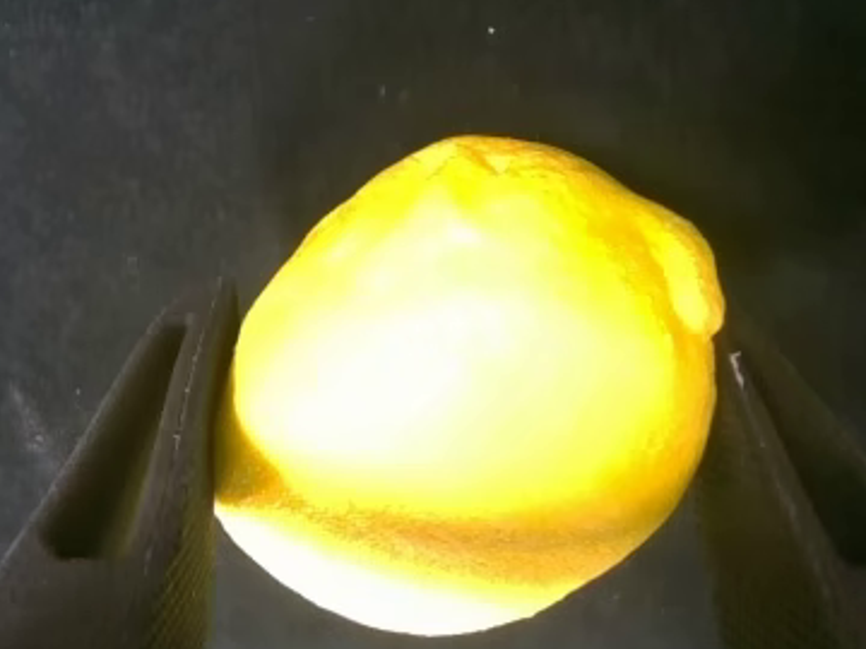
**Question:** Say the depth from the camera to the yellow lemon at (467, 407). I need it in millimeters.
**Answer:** 94 millimeters

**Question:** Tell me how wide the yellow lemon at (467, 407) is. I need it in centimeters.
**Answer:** 6.1 centimeters

